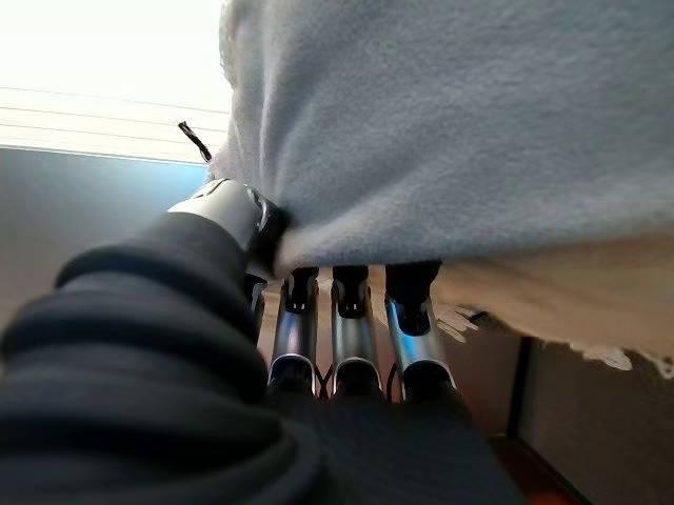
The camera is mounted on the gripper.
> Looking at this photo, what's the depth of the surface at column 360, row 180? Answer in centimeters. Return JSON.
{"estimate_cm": 9.8}
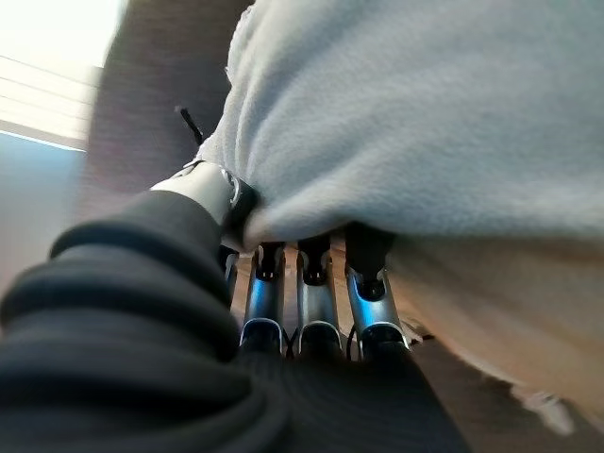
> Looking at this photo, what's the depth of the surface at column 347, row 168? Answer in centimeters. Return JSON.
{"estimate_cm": 9.3}
